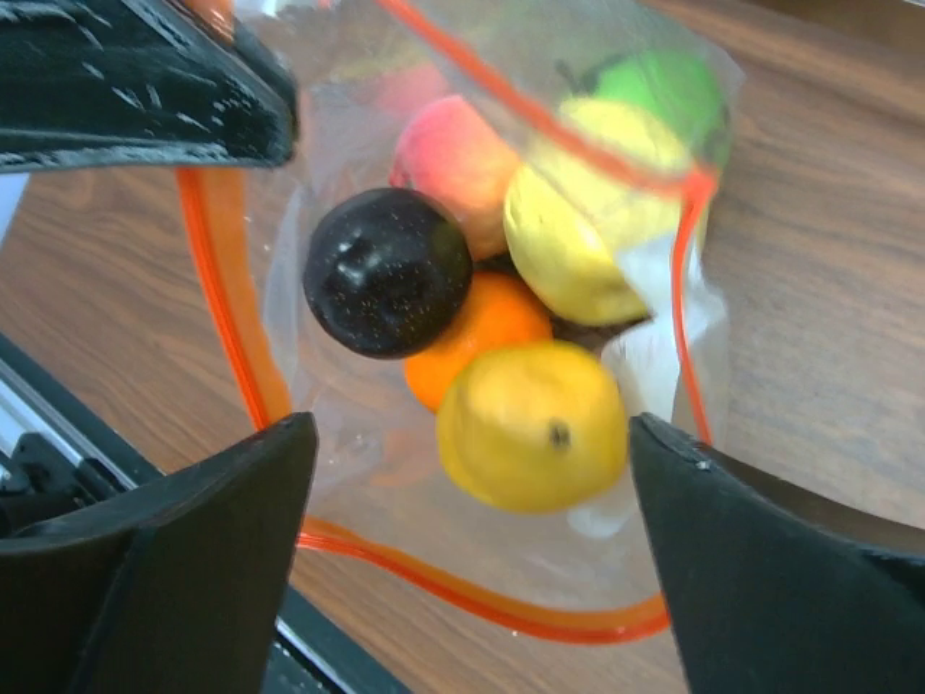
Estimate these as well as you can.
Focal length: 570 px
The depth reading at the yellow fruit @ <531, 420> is 17.7 cm.
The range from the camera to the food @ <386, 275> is 20.4 cm.
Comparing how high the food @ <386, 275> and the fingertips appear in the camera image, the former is higher.
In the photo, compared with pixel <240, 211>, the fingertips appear lower.
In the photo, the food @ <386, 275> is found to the left of the gripper.
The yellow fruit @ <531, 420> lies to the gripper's right.
